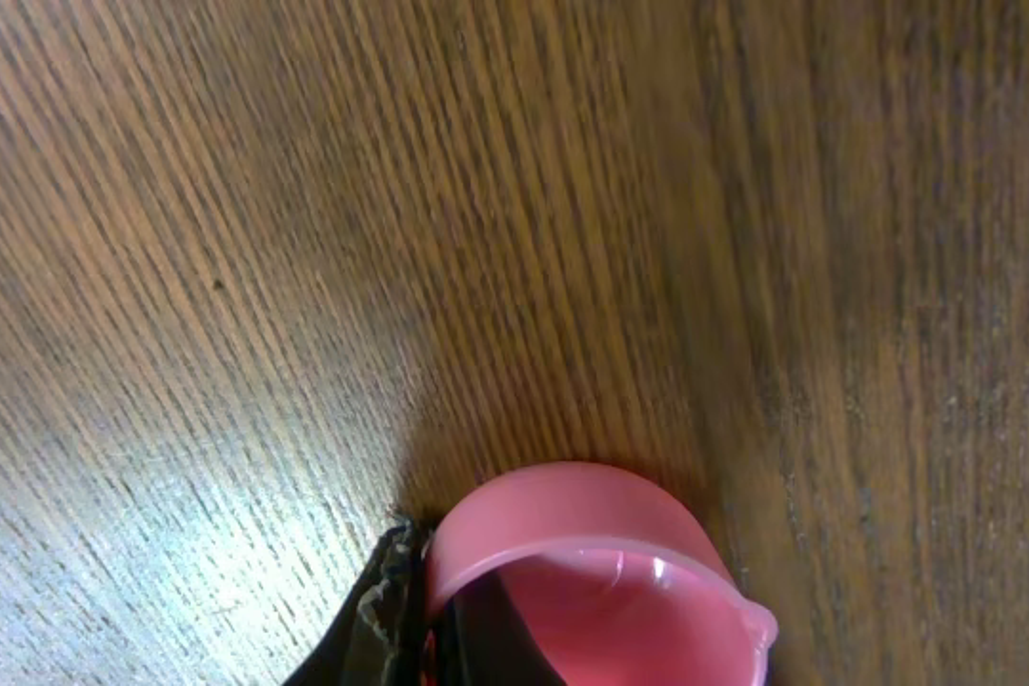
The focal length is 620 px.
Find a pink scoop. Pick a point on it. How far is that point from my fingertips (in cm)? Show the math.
Where the fingertips would meet: pixel (438, 562), depth: about 9.5 cm
Pink scoop: pixel (641, 618), depth: about 10.2 cm
Forward = object depth - fingertip depth = 10.2 - 9.5 = 0.7 cm
Right of the fingertips: about 3.4 cm
Down from the fingertips: about 1.2 cm
Distance = sqrt(forward^2 + right^2 + down^2) = sqrt(0.7^2 + 3.4^2 + 1.2^2) = 3.7 cm
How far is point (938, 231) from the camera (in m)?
0.08
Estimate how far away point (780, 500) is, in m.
0.10
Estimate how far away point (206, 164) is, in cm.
7.8
